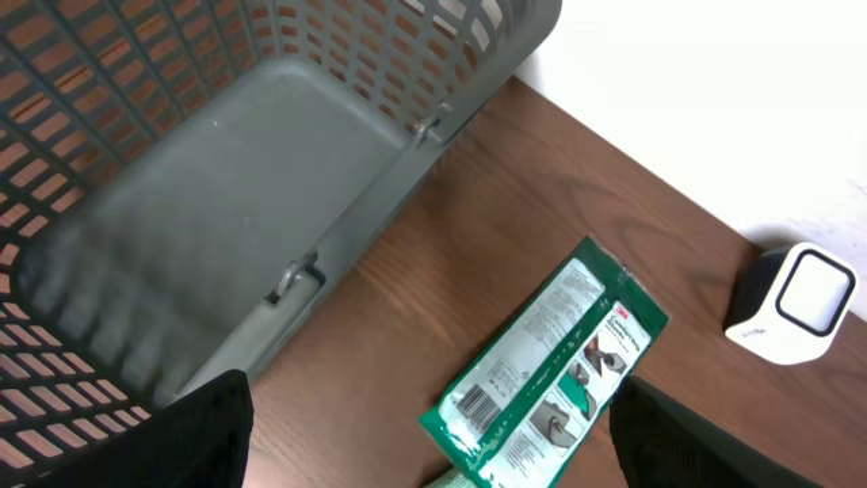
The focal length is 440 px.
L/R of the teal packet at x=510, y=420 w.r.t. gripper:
right
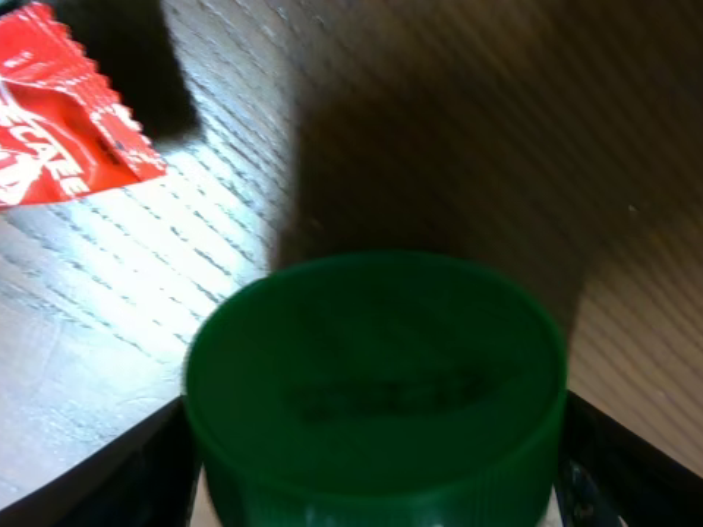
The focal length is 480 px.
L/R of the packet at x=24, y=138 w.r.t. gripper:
left
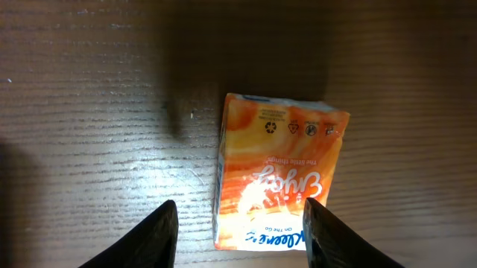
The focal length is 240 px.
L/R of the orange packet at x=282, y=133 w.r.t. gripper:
right
